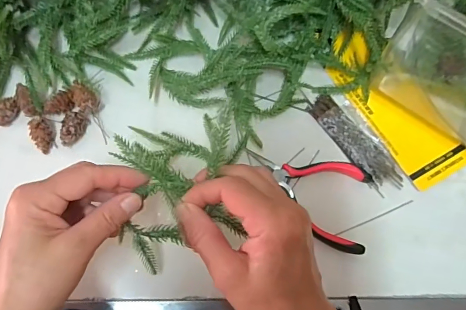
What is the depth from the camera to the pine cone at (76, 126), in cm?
39.8
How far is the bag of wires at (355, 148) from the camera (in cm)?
39.8
